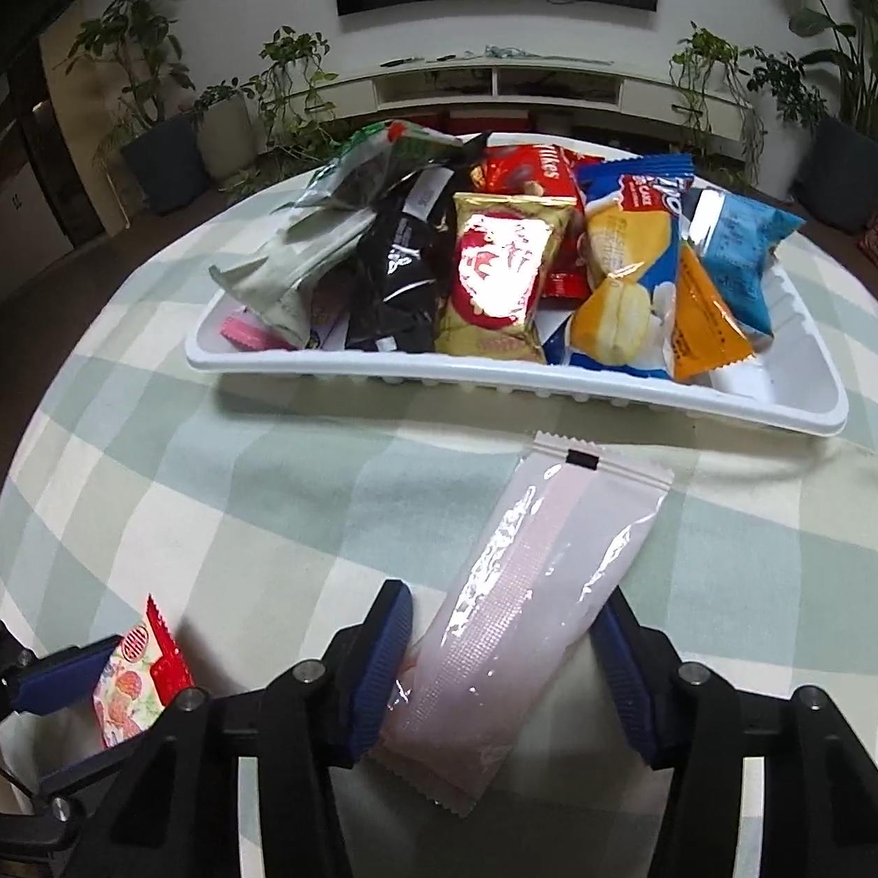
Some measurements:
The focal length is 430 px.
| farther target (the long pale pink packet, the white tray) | white tray |
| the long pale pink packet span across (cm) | 3 |
